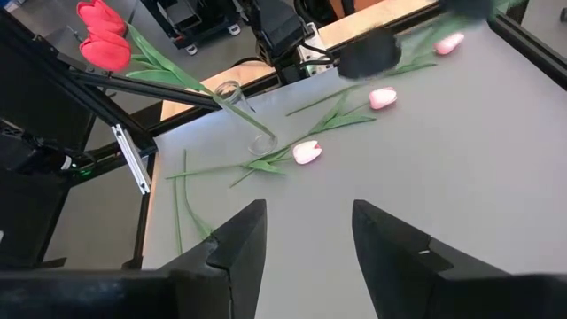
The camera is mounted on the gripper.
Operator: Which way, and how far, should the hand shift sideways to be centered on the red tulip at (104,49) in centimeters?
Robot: It's 20.1 cm left.
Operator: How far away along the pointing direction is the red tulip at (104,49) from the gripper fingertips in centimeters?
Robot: Approx. 22.6 cm.
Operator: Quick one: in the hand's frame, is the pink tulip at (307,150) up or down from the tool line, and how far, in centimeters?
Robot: Move the gripper 9.5 cm down.
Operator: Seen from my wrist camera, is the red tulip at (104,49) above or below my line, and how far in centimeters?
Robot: Target offset 6.0 cm up.
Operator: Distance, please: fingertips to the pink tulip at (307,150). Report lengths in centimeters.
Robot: approx 36.9 cm
